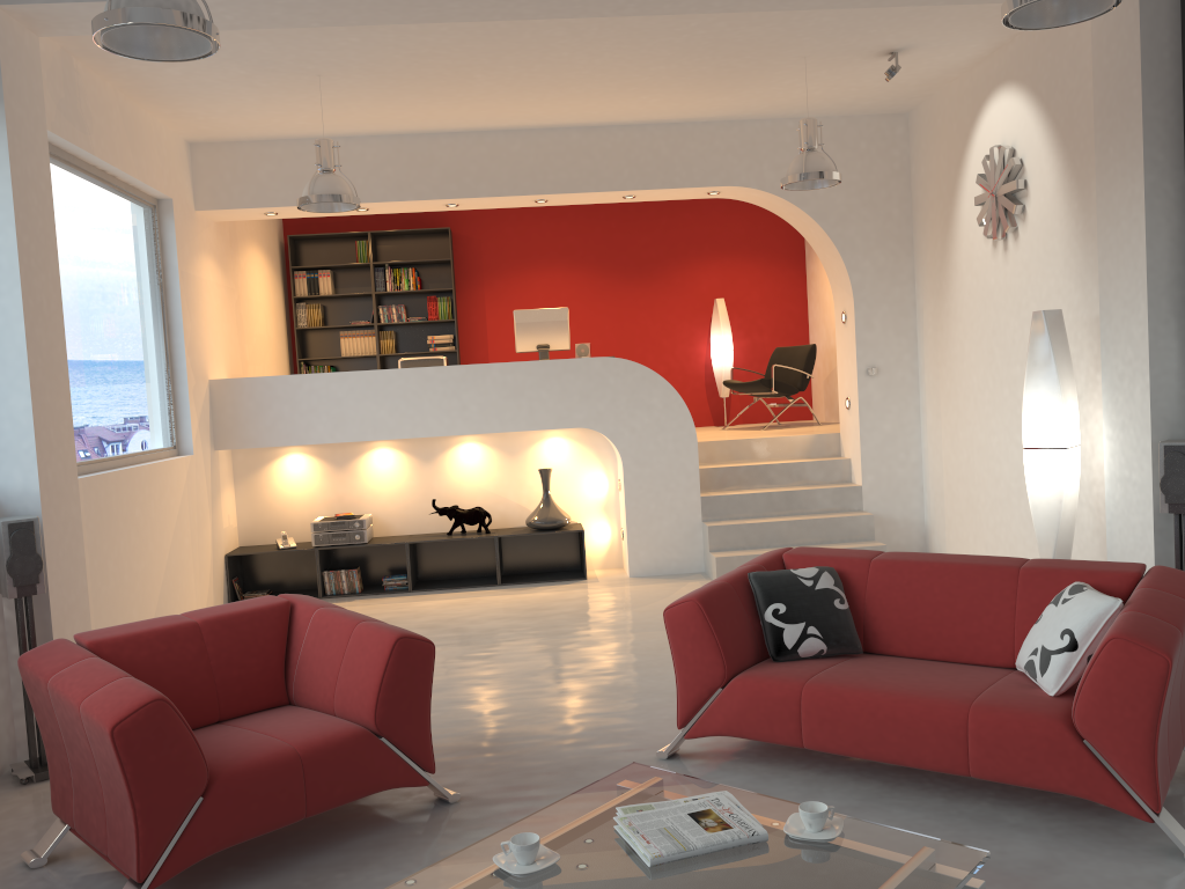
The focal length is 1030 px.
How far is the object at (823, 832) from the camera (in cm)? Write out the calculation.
Edge pixels: (785, 821), (843, 821)
Real span ≈ 15.6 cm
Span in pixels = 843 − 785 = 58 px
Distance from the camera = focal length × real span / span in pixels = 1030 × 15.6 / 58 = 277.0 cm
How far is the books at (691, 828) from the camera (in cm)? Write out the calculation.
Edge pixels: (621, 838), (754, 817)
Real span ≈ 36.8 cm
Span in pixels = √((754 − 621)² + (838 − 817)²) = 135 px
Distance from the camera = focal length × real span / span in pixels = 1030 × 36.8 / 135 = 280.8 cm
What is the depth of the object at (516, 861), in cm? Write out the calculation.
Edge pixels: (493, 856), (559, 856)
Real span ≈ 17.4 cm
Span in pixels = 559 − 493 = 66 px
Distance from the camera = focal length × real span / span in pixels = 1030 × 17.4 / 66 = 271.5 cm
